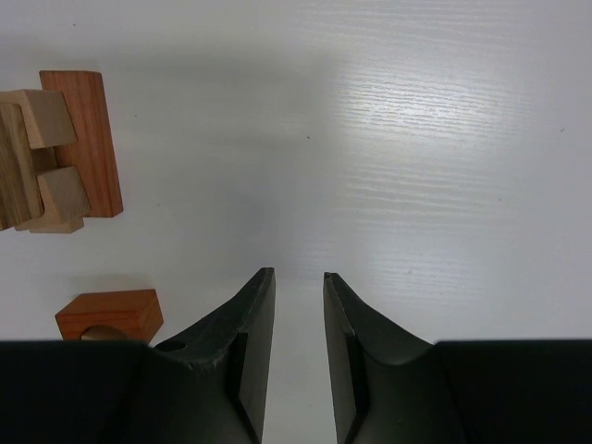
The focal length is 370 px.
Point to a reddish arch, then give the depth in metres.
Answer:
[109, 314], 0.243 metres

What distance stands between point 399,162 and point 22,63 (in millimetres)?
240

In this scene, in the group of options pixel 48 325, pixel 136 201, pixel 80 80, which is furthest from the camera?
pixel 48 325

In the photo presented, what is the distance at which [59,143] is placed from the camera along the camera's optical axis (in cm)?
20.4

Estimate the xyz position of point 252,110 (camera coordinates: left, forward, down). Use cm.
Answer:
(3.1, 22.4, -7.1)

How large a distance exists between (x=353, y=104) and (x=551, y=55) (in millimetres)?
116

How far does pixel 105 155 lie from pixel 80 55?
60 mm

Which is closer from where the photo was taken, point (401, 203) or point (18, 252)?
point (401, 203)

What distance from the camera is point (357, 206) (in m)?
0.242

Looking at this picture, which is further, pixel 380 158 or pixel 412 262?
pixel 412 262

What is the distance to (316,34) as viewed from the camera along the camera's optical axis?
209mm

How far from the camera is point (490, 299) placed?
0.260 metres

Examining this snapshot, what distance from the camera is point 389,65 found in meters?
0.213

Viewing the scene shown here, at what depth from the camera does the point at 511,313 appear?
263 millimetres

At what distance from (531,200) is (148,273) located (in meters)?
0.268

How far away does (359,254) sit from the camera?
0.829 ft

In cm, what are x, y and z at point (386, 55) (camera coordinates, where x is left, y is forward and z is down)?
(-4.9, 21.1, -10.0)

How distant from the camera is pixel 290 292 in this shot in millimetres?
264
